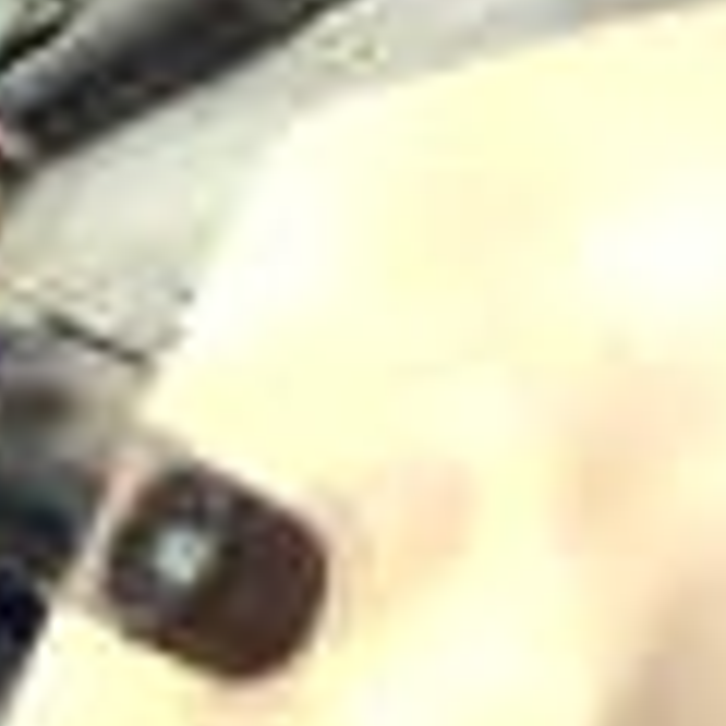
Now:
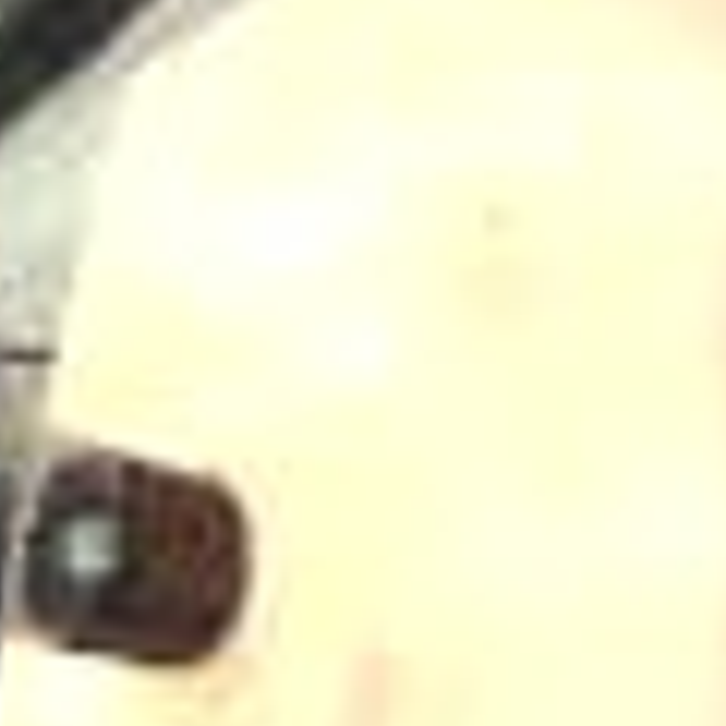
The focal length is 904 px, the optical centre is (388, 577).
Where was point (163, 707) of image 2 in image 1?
[212, 713]
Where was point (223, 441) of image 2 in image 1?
[316, 485]
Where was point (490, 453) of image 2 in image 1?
[567, 553]
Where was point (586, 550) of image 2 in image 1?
[638, 658]
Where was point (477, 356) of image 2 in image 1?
[573, 464]
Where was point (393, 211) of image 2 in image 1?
[520, 313]
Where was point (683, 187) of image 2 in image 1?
out of view
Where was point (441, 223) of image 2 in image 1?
[563, 335]
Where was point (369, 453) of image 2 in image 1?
[454, 527]
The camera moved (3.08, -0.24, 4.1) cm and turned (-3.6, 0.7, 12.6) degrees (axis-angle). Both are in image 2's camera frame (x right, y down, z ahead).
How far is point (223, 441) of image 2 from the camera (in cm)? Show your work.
Same point in image 1: (316, 485)
Lens distortion: small
Corrected for the turn = (316, 485) rotated by (3.6, -0.7, -12.6) degrees = (280, 447)
Shift in x = 280 − 223 = 57 px
Pixels from centre = 280 − 388 = -108 px
Depth = (focal length × move right − pixels from centre × move ahead) ÷ shift = (904 × 3.08 − (-108) × 4.1) ÷ 57 = (2784.32 − (-442.8)) ÷ 57 = 3227.12 ÷ 57 = 56.6 cm
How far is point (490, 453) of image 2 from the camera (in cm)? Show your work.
Same point in image 1: (567, 553)
Lens distortion: small
Corrected for the turn = (567, 553) rotated by (3.6, -0.7, -12.6) degrees = (541, 459)
Shift in x = 541 − 490 = 51 px
Pixels from centre = 541 − 388 = 153 px
Depth = (focal length × move right − pixels from centre × move ahead) ÷ shift = (904 × 3.08 − 153 × 4.1) ÷ 51 = (2784.32 − 627.3) ÷ 51 = 2157.02 ÷ 51 = 42.3 cm
